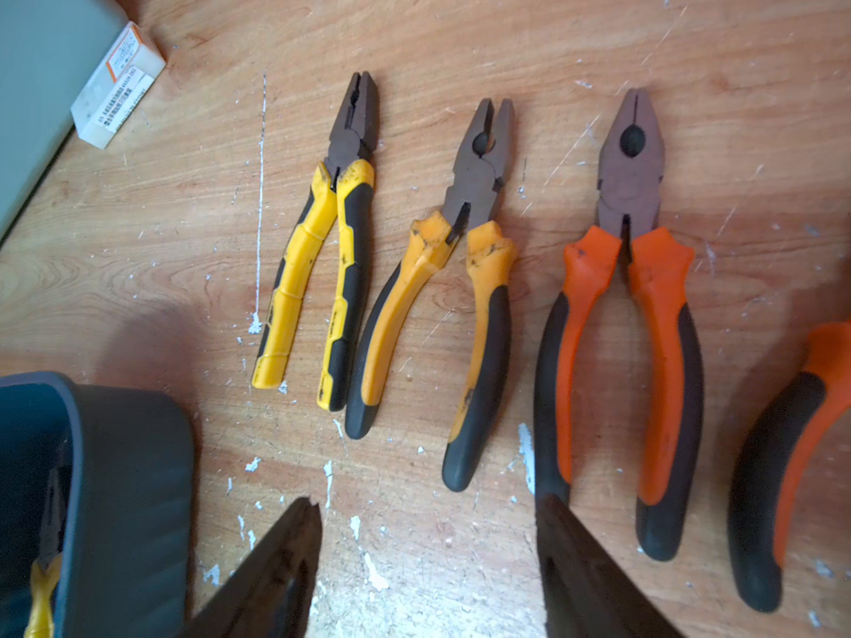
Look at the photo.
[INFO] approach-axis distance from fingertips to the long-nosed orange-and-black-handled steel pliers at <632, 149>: 0.095 metres
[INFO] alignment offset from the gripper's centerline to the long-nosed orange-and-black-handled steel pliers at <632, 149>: right 0.083 metres, up 0.078 metres
